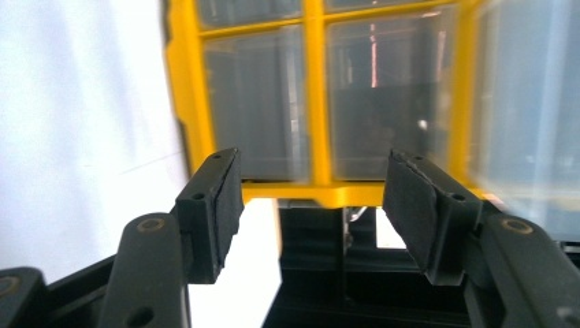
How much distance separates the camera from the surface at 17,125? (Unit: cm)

I'd say 13.0 cm.

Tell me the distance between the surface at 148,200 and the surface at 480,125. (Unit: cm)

My estimate is 23.0 cm.

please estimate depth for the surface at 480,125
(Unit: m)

I'd estimate 0.193 m.

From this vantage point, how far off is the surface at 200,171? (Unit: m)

Depth: 0.090 m.

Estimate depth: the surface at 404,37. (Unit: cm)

Estimated at 19.7 cm.

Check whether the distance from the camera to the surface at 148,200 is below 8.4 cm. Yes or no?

No.

